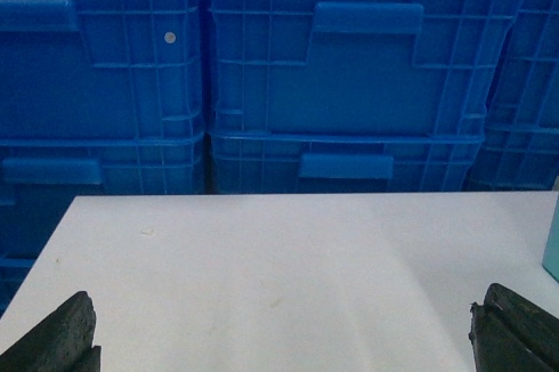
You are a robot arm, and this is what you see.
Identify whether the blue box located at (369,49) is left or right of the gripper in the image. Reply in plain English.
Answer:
From the hand's current position, the blue box located at (369,49) is to the right.
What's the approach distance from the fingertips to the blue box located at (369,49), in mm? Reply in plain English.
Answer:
Projected onto the approach axis, the distance from the fingertips to the blue box located at (369,49) comes to 407 mm.
